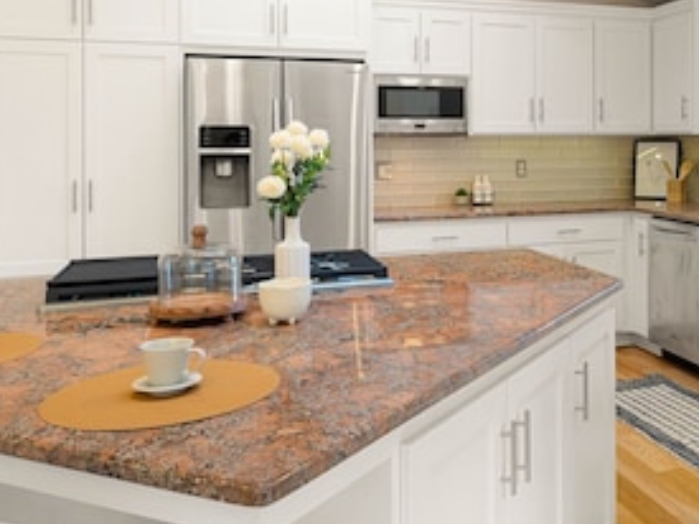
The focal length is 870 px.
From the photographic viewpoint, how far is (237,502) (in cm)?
108

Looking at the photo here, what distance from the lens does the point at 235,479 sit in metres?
1.09

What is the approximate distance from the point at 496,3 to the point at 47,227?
279cm

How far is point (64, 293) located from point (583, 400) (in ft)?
4.36

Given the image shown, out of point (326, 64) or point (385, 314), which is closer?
point (385, 314)

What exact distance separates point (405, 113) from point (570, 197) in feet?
4.57

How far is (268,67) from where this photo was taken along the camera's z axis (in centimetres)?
452

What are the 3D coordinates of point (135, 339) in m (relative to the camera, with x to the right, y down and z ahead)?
(-0.43, 0.16, 1.96)

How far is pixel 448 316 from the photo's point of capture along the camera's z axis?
1.96 metres

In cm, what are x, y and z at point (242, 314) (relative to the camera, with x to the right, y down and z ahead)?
(-23, 12, 214)

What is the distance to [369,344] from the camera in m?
1.75

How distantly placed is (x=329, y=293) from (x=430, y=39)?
3263 millimetres

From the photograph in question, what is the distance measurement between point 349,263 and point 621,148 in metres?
3.86

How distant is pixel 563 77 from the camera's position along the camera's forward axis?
5390 mm

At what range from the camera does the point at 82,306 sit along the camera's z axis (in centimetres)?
233

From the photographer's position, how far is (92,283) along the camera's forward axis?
7.89 feet

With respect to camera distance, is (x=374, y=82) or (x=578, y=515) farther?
(x=374, y=82)

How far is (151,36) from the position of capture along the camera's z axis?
4518mm

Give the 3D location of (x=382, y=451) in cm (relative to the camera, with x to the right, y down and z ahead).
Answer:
(5, 28, 131)

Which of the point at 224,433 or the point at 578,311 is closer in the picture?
the point at 224,433

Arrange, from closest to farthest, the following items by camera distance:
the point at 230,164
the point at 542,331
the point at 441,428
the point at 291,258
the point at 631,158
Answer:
1. the point at 441,428
2. the point at 542,331
3. the point at 291,258
4. the point at 230,164
5. the point at 631,158

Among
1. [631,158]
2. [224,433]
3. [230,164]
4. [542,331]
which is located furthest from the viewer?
[631,158]

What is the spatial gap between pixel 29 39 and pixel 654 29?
11.8 feet
